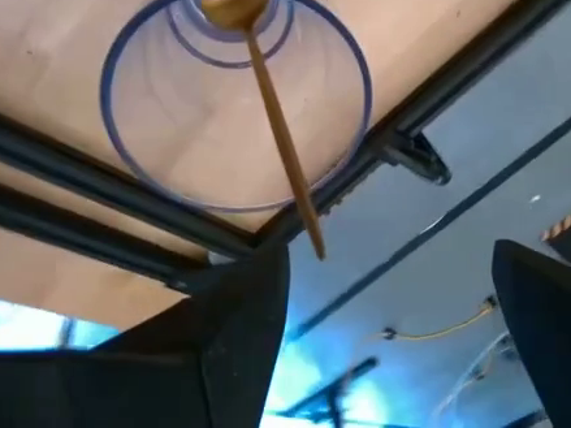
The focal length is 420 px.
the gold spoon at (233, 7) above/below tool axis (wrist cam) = up by 69 millimeters
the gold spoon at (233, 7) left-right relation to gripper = left
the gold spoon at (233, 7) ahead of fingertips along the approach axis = 146 millimeters
